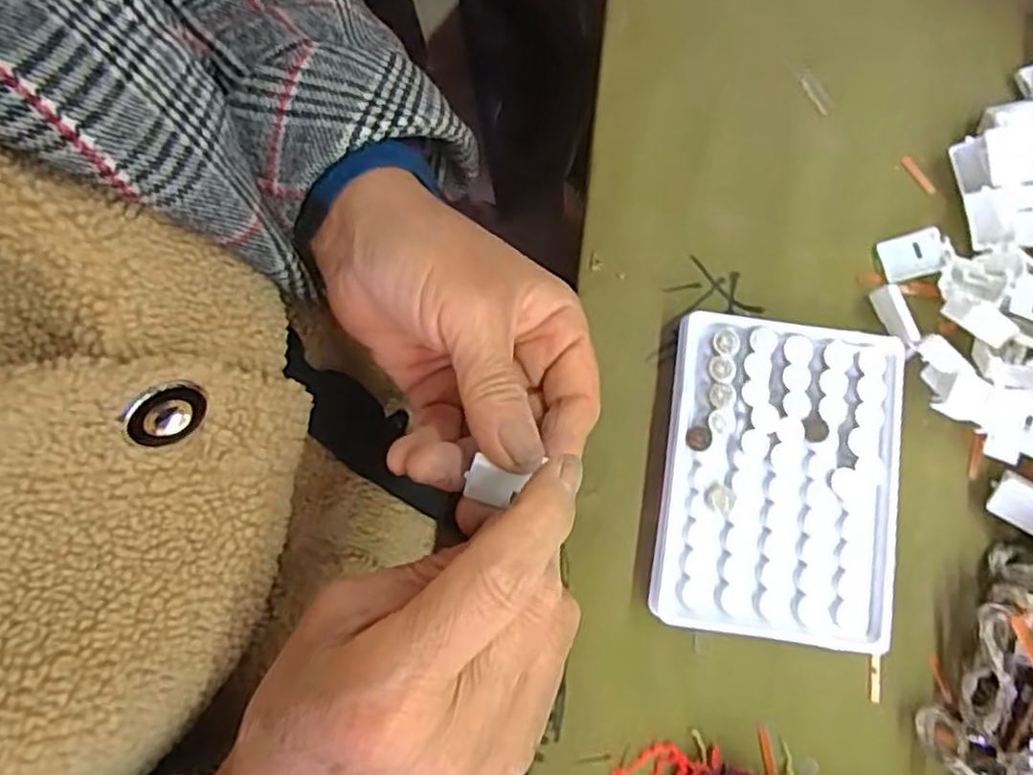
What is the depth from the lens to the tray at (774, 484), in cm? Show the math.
Edge pixels: (804, 325), (766, 639)
Real size across the view ~ 13.5 cm
Size in the image = sqrt((804 - 766)**2 + (639 - 325)**2) = 316 px
Focal length ~ 700 px
Depth = focal length * real size / size in the image = 700 * 13.5 / 316 = 29.9 cm
